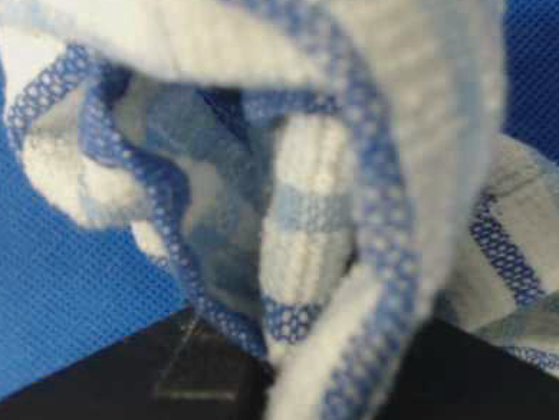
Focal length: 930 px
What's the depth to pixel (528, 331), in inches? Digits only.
6.2
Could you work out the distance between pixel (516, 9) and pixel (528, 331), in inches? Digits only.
2.1
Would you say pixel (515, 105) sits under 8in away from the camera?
yes
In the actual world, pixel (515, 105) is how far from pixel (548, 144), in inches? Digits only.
0.3
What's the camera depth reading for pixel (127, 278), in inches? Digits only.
6.4
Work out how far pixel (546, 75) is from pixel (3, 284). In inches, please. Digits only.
3.9
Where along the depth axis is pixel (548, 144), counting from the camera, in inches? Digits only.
6.2
